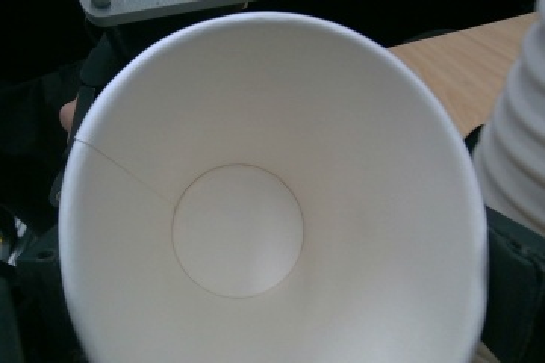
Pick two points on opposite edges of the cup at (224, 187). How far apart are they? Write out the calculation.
True size ≈ 8.3 cm
Edge pixels: (64, 187), (477, 187)
Size in the image = 477 − 64 = 413 px
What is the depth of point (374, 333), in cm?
8.2
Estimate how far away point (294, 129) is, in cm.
9.5
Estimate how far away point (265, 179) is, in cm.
12.4
